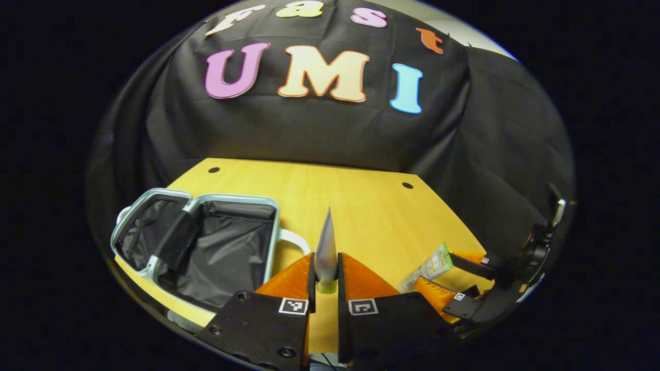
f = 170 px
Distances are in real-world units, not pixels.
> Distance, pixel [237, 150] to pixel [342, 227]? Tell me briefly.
Roughly 58.3 centimetres in a straight line.
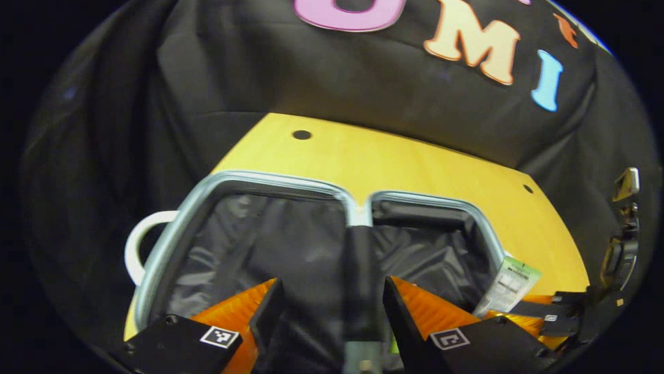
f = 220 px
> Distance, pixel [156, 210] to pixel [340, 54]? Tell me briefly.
Roughly 78.7 centimetres in a straight line.
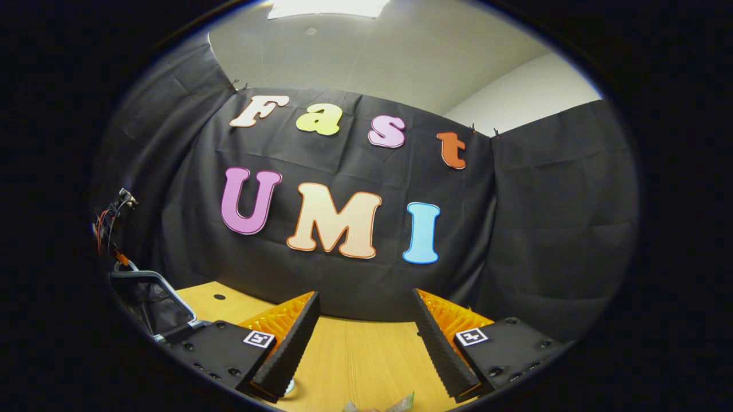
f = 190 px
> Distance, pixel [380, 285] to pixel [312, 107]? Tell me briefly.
Roughly 108.5 centimetres in a straight line.
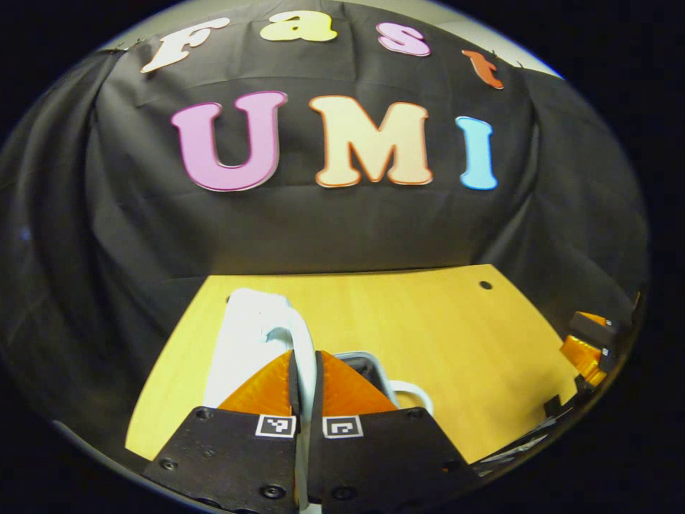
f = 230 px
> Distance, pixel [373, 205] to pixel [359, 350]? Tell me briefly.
Roughly 41.4 centimetres in a straight line.
